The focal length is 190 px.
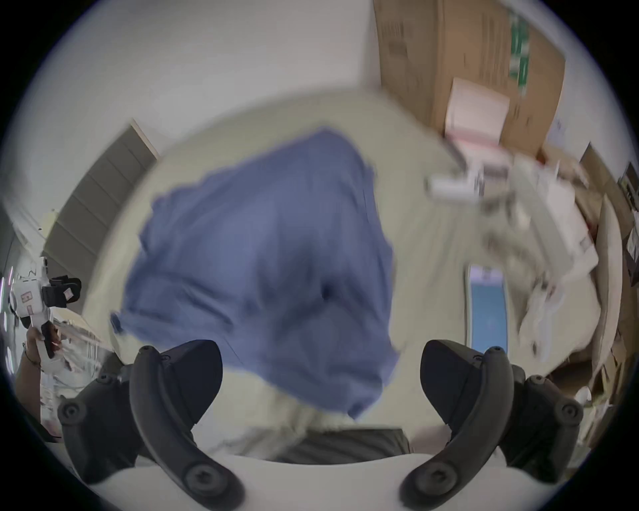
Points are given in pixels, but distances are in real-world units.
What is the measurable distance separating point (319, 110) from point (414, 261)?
59.6cm

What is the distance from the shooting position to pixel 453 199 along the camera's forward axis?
282 millimetres

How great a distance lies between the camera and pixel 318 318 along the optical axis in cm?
23.0

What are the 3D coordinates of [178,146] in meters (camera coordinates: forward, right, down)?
(0.775, -0.823, -0.637)

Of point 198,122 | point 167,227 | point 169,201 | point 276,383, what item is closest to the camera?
point 276,383

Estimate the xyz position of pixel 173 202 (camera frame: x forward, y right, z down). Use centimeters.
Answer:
(41.9, -41.5, -15.3)

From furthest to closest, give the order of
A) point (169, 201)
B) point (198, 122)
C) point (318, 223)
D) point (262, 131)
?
point (198, 122) > point (262, 131) > point (169, 201) > point (318, 223)

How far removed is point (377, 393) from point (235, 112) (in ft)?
4.081

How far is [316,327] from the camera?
22.5cm

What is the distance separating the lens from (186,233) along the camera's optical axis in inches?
13.24

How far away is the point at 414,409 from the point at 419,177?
1.261ft

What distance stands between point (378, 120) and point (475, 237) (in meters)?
0.423

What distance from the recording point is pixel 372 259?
0.825ft

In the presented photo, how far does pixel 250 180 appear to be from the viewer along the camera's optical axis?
14.79 inches

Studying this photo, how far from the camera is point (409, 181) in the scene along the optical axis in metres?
0.315

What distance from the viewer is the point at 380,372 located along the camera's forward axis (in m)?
0.189

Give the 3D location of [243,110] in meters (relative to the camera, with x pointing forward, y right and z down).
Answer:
(0.743, -0.397, -0.755)

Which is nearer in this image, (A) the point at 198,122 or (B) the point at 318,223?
(B) the point at 318,223

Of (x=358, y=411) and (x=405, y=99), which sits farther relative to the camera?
(x=405, y=99)

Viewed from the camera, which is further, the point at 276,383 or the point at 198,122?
the point at 198,122

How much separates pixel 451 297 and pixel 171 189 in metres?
0.797

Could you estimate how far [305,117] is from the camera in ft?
1.686

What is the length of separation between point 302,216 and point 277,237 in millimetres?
52
